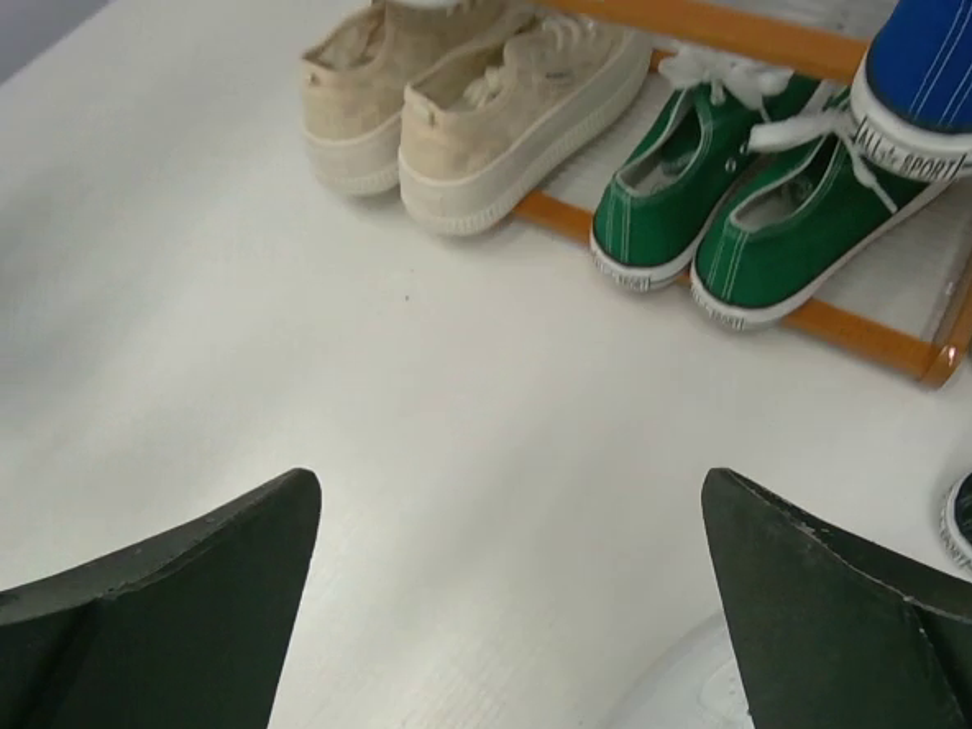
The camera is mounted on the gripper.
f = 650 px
### Does the shelved blue sneaker at (961, 68) lie on the left-hand or right-hand side of the gripper? Reply in plain English.
From what I can see, right.

### How far in front of the end effector tip, along its axis, is the shelved blue sneaker at (961, 68), in m? Reply in plain English.
Estimated 0.152 m.

